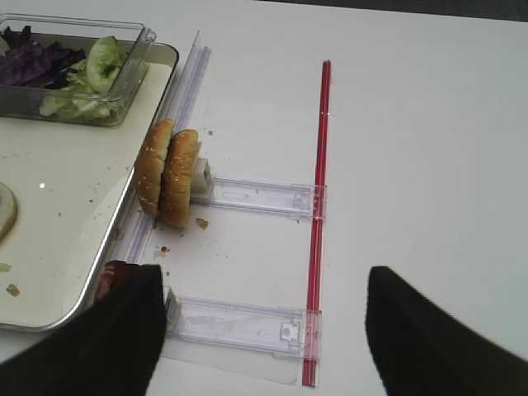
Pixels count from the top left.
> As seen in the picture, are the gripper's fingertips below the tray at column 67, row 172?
Yes.
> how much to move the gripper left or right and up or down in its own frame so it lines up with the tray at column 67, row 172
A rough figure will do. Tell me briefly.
The gripper should go 8 inches left and 3 inches down.
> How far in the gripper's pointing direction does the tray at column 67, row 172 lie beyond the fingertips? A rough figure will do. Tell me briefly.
Roughly 12 inches.
